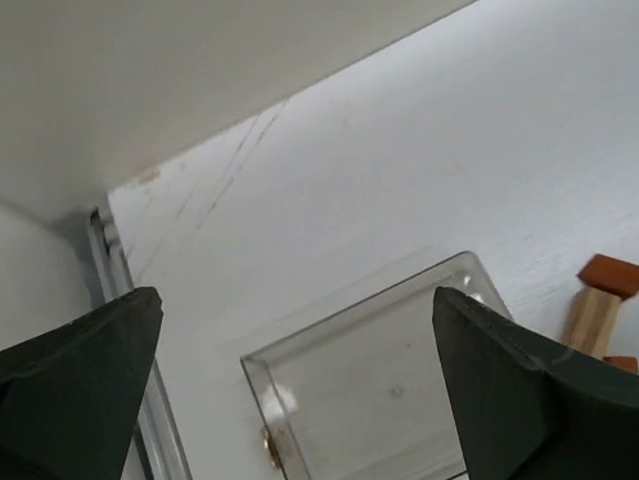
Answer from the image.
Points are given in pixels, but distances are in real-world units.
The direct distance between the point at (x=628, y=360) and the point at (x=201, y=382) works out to 39 cm.
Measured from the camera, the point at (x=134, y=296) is 13 cm away.
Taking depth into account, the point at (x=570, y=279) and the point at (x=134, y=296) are 44 cm apart.
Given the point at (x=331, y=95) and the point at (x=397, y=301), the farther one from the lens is the point at (x=331, y=95).
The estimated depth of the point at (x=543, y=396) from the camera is 8 cm.
